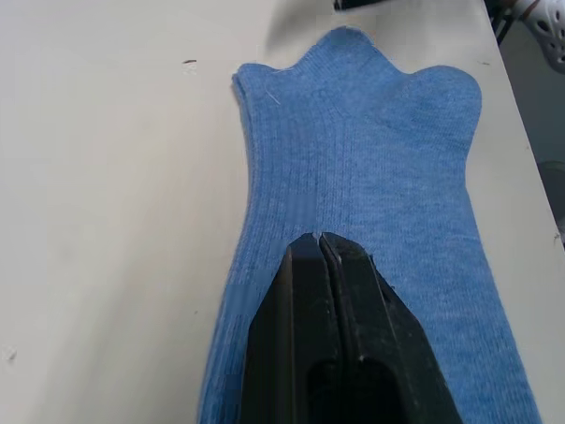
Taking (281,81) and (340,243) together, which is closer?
(340,243)

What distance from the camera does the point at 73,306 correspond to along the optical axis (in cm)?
10.6

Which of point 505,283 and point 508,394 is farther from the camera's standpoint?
point 505,283

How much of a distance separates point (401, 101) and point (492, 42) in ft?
0.369

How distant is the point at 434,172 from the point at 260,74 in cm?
8.6

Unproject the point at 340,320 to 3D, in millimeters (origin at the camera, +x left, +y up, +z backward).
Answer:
(-10, -18, -62)

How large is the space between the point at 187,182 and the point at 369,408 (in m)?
0.095

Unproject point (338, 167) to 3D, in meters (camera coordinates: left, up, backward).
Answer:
(-0.019, 0.015, -0.125)

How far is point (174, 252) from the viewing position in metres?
0.114

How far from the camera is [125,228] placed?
12.0cm

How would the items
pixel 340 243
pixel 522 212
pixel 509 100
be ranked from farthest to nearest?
pixel 509 100, pixel 522 212, pixel 340 243

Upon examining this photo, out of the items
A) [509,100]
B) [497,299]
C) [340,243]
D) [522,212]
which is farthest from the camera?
[509,100]

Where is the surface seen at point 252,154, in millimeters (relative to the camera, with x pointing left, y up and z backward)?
(11, 20, -132)

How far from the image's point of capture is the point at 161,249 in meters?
0.115

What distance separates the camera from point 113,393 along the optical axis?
9.2 centimetres

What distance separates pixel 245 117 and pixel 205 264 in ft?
0.210

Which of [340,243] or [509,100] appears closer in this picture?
[340,243]

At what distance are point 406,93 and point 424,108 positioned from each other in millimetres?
11

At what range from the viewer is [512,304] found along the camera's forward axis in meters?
0.103

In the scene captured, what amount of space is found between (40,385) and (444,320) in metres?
0.105

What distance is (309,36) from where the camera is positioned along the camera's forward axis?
0.194 meters

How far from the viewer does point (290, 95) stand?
0.479 ft

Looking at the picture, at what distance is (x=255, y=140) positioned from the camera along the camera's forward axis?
5.24 inches
